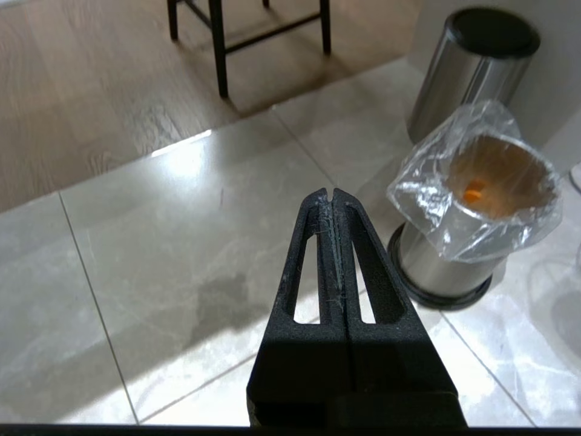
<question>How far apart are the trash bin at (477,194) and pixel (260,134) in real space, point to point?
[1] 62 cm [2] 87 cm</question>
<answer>[1]</answer>
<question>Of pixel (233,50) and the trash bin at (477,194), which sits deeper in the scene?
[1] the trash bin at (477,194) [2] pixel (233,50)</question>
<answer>[2]</answer>
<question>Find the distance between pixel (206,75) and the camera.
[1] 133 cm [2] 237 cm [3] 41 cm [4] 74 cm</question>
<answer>[1]</answer>
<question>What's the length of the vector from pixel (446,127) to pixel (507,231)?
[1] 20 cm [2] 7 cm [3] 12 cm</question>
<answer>[1]</answer>
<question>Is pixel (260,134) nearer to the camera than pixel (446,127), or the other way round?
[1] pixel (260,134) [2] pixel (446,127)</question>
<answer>[2]</answer>
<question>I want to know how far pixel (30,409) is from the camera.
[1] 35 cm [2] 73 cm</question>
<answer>[2]</answer>
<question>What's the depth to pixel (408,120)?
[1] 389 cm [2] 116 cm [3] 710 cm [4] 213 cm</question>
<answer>[2]</answer>
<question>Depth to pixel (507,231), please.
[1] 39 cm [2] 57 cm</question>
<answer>[2]</answer>
